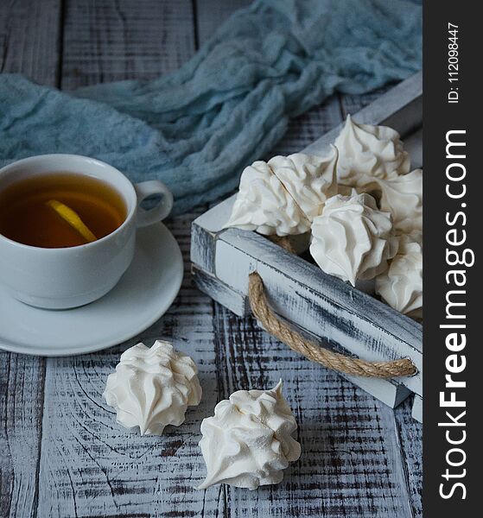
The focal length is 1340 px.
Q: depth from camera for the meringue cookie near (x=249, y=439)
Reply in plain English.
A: 0.768m.
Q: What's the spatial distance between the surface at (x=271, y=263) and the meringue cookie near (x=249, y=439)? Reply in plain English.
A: It's about 0.121m.
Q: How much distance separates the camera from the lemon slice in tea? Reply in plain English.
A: It's 0.855m away.
